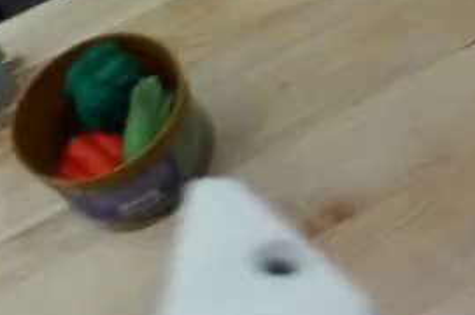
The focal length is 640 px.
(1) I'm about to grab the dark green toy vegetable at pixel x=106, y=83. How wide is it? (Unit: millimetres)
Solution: 55 mm
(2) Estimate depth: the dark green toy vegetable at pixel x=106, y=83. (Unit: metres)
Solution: 0.495 m
